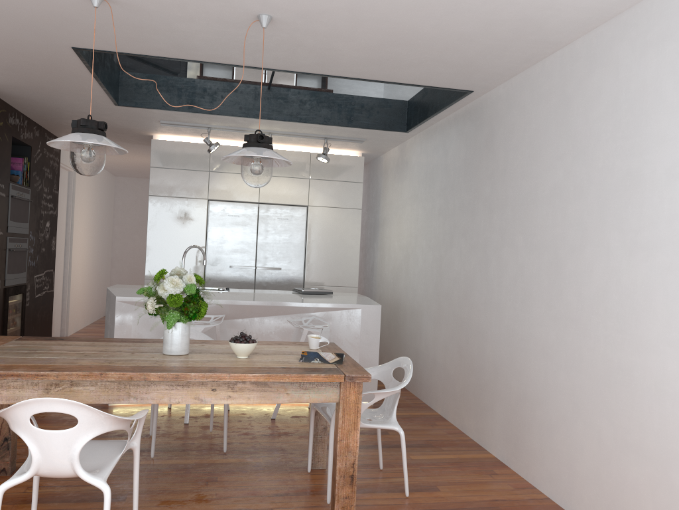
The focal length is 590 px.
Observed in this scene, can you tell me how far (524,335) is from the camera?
3588 millimetres

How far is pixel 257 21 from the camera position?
316 centimetres

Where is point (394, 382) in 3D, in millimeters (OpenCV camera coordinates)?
(317, 730, 3364)

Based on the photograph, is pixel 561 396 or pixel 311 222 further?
pixel 311 222

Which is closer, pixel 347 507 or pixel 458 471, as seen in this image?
pixel 347 507

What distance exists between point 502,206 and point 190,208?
12.3 feet

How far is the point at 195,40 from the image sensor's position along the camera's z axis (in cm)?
349

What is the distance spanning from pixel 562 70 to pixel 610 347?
1565 mm

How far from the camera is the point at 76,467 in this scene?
222cm

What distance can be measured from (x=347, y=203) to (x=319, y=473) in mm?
3918

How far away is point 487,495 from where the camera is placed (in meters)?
3.22

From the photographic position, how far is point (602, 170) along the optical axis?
292cm

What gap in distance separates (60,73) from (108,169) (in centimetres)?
577

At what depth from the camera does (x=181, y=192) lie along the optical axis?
6.50 m

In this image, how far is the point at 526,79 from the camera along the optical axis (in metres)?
3.71

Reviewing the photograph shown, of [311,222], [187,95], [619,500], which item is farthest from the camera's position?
[311,222]

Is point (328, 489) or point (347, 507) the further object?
point (328, 489)

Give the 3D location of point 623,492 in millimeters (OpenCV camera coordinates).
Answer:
(1284, 1071, 2657)

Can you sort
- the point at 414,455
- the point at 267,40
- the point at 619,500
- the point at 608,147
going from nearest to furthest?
the point at 619,500 < the point at 608,147 < the point at 267,40 < the point at 414,455

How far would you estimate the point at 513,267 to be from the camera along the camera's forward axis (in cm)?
376

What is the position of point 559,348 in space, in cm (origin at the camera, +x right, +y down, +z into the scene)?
(120, 51, 321)

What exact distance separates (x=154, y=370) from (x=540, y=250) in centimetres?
224

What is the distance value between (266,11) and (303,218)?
384 centimetres
